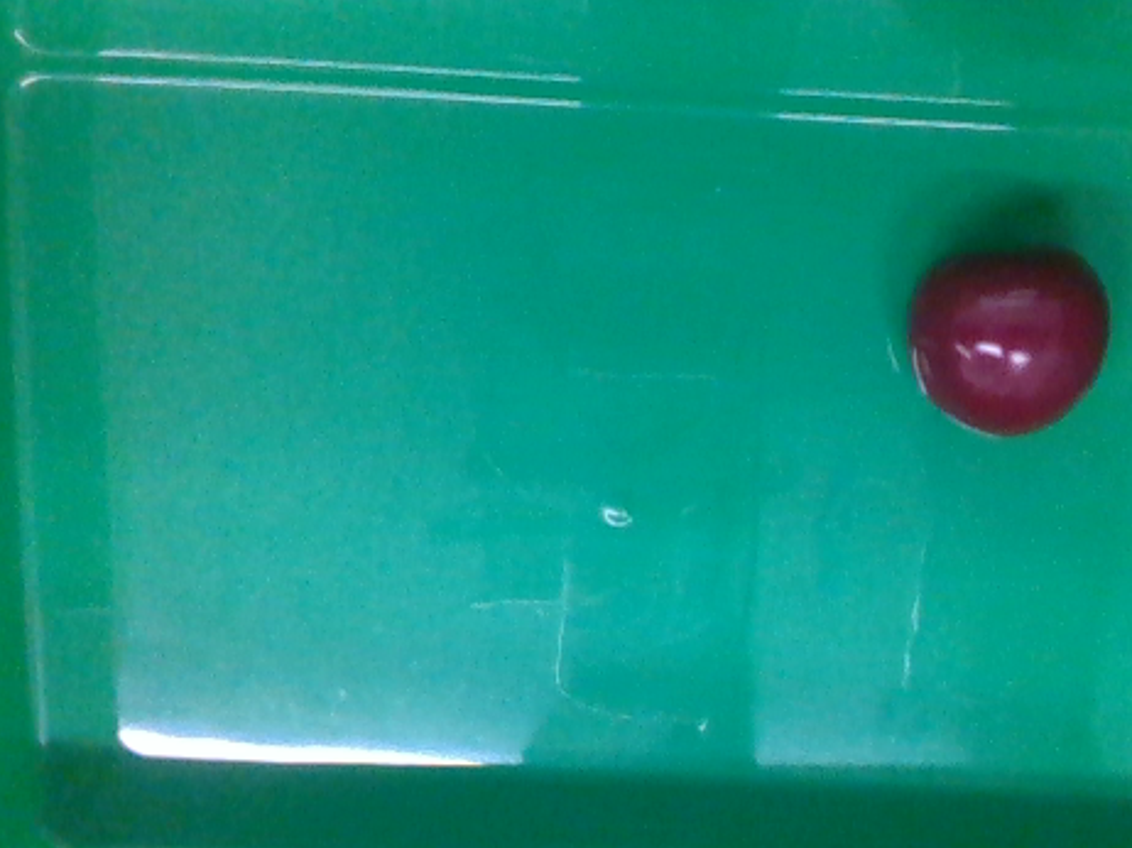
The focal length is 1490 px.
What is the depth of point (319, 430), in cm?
42.6
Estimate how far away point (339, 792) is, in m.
0.447
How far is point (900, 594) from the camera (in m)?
0.441
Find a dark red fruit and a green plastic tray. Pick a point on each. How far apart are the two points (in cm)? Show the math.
Dark red fruit: pixel (1008, 329), depth ~ 38.4 cm
Green plastic tray: pixel (464, 621), depth ~ 43.9 cm
Offset in the image plane ~ 16.7 cm
Depth offset = 43.9 - 38.4 = 5.5 cm
Total distance = sqrt(offset in the image plane**2 + depth offset**2) = sqrt(16.7**2 + 5.5**2) = 17.6 cm
